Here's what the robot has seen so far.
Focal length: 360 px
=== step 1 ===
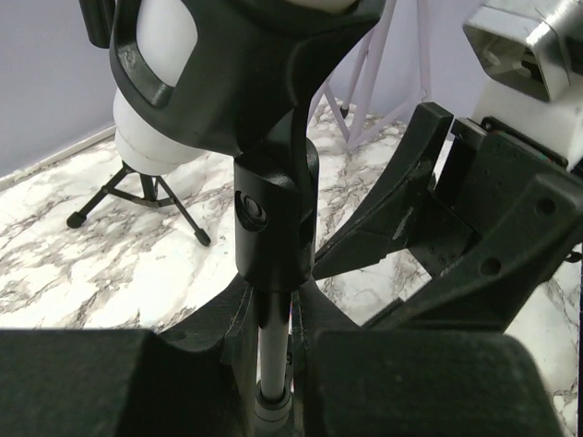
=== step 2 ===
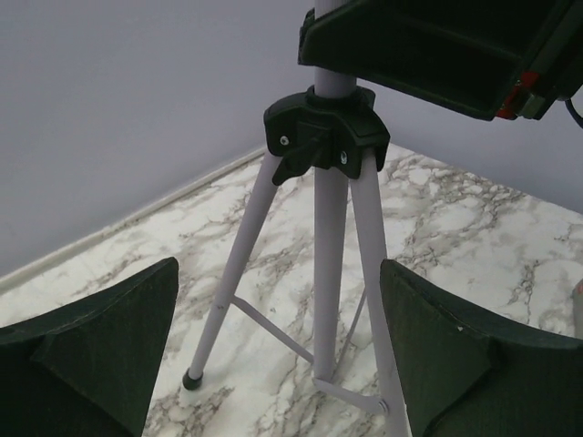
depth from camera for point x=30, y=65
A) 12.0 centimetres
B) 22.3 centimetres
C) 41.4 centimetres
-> C
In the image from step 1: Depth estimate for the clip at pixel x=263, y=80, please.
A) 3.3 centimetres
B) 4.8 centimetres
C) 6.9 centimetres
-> C
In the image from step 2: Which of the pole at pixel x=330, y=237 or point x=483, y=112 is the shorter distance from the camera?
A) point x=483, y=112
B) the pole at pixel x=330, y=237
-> A
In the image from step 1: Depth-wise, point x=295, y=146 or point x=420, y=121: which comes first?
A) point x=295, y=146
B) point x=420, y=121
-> A
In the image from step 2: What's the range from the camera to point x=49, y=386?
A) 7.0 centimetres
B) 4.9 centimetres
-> A
